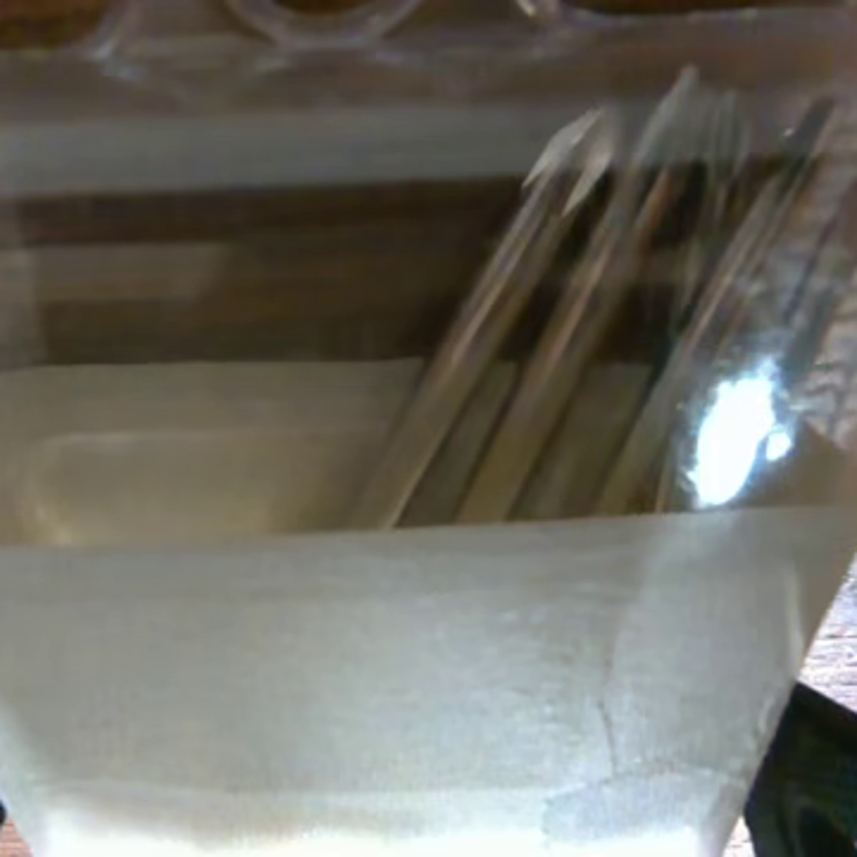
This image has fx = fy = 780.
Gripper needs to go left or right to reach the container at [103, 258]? From what I can see, left.
